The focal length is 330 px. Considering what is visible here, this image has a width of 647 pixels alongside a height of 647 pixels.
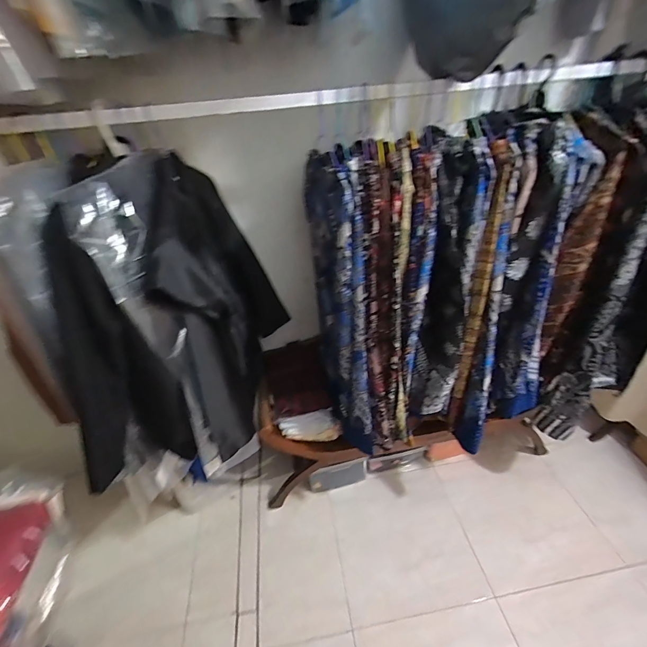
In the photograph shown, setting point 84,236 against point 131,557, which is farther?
point 131,557

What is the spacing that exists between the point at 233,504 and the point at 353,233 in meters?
1.298

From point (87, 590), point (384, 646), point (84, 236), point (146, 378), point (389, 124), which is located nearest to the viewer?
point (84, 236)

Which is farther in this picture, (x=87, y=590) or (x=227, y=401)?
(x=87, y=590)

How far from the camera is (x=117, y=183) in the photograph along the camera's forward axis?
24.75 inches

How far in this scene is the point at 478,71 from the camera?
0.684 m

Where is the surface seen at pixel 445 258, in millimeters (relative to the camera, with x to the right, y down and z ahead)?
(303, -162, 829)

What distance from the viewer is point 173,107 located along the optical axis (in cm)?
72.5

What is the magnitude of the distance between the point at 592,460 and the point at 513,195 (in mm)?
1467

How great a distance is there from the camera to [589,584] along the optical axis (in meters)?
1.084

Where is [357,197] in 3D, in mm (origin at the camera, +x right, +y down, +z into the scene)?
(72, -271, 718)

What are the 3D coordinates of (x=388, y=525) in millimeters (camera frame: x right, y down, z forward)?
(259, 800, 1323)

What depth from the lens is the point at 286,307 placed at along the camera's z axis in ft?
4.373

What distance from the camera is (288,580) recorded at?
120.3 cm

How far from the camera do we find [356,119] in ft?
2.651

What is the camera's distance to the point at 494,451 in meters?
1.682

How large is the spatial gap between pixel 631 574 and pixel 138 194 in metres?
1.738

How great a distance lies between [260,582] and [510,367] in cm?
114.0

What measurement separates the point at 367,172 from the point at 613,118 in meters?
0.619

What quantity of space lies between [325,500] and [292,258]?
102.1 cm

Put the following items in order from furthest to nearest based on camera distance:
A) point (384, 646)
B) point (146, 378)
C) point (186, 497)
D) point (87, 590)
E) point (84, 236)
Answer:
1. point (186, 497)
2. point (87, 590)
3. point (384, 646)
4. point (146, 378)
5. point (84, 236)

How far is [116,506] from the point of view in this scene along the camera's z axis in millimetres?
1282

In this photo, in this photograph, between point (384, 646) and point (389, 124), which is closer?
point (389, 124)
